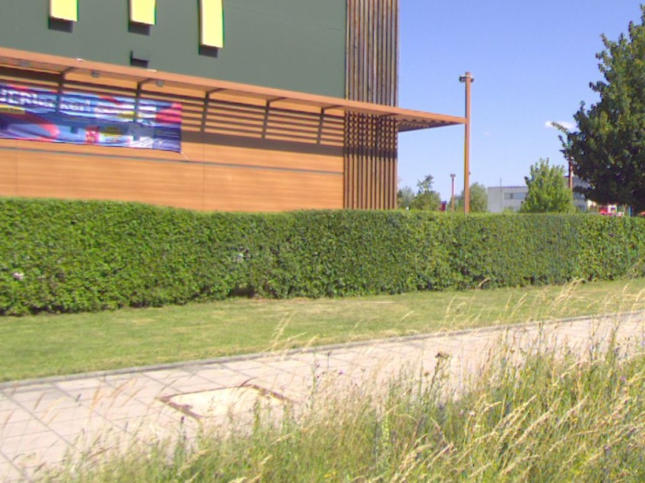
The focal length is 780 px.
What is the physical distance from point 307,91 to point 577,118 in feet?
22.7

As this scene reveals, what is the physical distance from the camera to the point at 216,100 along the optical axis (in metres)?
18.2

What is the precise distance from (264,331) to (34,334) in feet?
7.83

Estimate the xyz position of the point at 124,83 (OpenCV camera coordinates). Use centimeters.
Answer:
(-393, -311, 1724)

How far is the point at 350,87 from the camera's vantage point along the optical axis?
785 inches

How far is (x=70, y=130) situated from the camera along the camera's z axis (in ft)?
54.8

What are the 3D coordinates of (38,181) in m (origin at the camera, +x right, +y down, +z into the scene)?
(-5.30, -1.09, 16.49)

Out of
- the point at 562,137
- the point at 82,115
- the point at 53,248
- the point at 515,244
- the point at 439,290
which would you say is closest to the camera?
the point at 53,248

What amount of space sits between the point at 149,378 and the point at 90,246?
4402 mm

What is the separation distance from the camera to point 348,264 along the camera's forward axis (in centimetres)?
1287

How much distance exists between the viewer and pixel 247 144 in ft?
61.1

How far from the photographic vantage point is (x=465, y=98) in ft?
76.5

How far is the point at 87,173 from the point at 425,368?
11534 millimetres

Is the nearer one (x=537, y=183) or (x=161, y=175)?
(x=161, y=175)

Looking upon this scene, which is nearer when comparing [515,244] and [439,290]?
[439,290]

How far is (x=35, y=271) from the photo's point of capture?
10.6 metres

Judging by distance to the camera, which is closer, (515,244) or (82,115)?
(515,244)

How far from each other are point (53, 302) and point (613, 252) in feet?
36.7

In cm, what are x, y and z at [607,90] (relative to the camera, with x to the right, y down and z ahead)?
(692, -357, 1821)

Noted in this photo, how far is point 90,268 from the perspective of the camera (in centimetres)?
1092

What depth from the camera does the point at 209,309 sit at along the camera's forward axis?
1103cm

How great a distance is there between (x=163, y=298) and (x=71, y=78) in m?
7.11

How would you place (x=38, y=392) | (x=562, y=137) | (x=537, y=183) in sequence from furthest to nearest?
(x=537, y=183) > (x=562, y=137) > (x=38, y=392)
